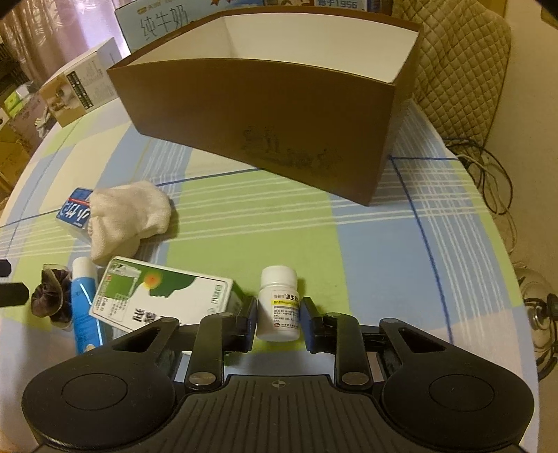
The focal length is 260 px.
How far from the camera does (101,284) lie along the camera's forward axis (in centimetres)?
17.3

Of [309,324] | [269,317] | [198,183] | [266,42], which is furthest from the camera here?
[266,42]

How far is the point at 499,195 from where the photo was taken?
0.573 metres

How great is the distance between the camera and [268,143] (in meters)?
0.217

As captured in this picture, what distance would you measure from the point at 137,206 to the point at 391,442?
0.781 ft

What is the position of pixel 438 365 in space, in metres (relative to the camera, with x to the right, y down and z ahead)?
(0.044, 0.034, 0.056)

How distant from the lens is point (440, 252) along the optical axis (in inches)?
7.41

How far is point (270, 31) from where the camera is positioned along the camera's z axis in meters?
0.328

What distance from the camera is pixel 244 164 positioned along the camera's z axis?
263mm

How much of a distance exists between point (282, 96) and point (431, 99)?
611 millimetres

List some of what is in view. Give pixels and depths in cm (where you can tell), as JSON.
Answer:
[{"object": "checked tabletop", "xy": [383, 251], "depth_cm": 19.6}, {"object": "small white pill bottle", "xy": [278, 303], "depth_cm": 13.7}, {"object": "cream rolled sock", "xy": [128, 216], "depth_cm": 19.5}, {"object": "dark purple scrunchie", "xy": [48, 296]}, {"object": "green-and-white medicine carton", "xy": [153, 296], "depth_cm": 16.4}, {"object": "white cap", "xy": [84, 268], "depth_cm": 19.1}]

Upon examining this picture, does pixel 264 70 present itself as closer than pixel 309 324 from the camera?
No

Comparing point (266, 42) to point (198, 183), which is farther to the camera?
point (266, 42)

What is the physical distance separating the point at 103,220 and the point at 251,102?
15.4cm

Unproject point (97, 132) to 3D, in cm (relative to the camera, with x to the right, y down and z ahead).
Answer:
(-33.6, -20.0, 36.6)

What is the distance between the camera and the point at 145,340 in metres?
0.076

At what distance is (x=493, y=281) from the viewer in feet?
0.545

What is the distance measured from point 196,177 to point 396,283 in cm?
21.8
